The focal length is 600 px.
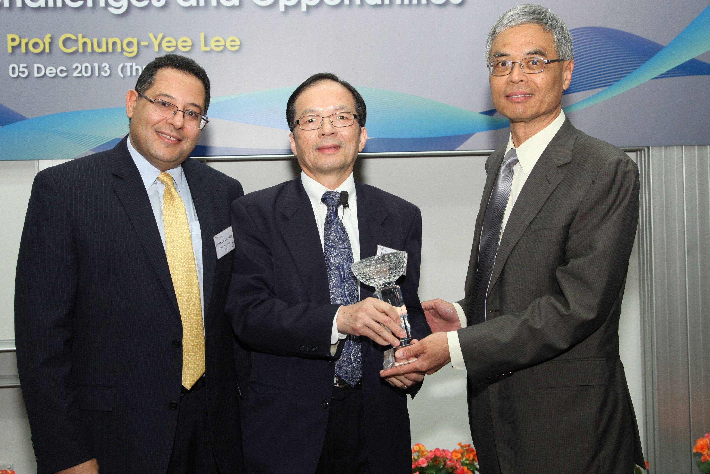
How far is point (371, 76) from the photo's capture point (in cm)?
312

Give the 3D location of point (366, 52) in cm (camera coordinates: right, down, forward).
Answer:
(6, -97, 311)

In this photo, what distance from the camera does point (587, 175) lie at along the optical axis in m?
1.81

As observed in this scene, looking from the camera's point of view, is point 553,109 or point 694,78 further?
point 694,78

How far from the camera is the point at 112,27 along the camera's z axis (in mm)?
2982

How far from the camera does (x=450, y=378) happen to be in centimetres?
364

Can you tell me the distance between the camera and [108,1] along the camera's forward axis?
2972 mm

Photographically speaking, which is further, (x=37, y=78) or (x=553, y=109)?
(x=37, y=78)

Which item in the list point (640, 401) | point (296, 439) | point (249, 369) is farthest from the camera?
point (640, 401)

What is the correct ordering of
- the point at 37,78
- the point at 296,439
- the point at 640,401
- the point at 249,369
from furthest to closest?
the point at 640,401 → the point at 37,78 → the point at 249,369 → the point at 296,439

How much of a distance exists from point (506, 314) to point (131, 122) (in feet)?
4.67

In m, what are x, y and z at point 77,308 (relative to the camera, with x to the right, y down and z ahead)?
(-0.90, 0.23, 1.93)

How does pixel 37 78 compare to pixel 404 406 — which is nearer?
pixel 404 406

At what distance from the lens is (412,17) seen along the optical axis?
10.2 ft

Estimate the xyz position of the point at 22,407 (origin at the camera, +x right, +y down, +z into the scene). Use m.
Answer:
(-1.89, 0.97, 3.39)

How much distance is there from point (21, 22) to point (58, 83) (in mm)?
353

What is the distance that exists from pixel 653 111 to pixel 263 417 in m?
2.63

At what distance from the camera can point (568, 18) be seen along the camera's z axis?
10.4 feet

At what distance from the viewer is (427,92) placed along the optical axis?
3.15m

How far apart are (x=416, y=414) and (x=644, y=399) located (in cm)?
132

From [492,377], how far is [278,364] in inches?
26.2

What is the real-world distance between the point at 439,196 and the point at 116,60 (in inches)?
76.0

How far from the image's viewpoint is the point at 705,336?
11.4ft
